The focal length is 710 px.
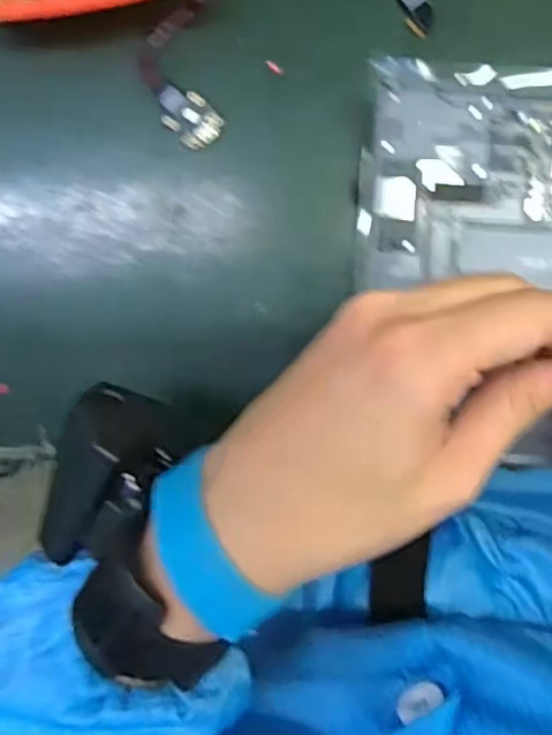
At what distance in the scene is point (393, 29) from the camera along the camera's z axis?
322 millimetres

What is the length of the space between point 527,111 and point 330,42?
103 mm

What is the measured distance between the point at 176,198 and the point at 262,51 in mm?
83

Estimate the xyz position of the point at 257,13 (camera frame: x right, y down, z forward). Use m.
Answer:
(-0.010, -0.174, 0.330)

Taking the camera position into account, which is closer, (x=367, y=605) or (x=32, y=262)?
(x=32, y=262)

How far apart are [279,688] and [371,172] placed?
23.9 cm

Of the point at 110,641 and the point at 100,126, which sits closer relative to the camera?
the point at 110,641

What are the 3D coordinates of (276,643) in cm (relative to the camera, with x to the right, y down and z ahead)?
(0.3, 13.1, 38.3)

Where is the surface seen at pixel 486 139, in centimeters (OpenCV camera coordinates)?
(9.5, -10.2, 29.9)

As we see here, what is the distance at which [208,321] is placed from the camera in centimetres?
35.2

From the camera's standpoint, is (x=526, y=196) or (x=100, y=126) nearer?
(x=526, y=196)

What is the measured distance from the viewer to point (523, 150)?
0.977 feet

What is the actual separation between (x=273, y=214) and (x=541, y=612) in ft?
0.922

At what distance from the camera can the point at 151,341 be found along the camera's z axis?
35.4 centimetres

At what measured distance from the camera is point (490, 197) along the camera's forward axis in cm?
30.3

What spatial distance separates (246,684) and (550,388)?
155 millimetres

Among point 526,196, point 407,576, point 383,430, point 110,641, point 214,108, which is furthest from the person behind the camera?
point 407,576

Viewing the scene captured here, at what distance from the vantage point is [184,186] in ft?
1.121

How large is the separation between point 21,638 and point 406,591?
21.7cm

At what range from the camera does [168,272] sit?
1.140ft

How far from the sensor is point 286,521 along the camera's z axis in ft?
0.746

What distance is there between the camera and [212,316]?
1.153 feet

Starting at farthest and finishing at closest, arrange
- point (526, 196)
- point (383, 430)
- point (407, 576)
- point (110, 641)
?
1. point (407, 576)
2. point (526, 196)
3. point (110, 641)
4. point (383, 430)
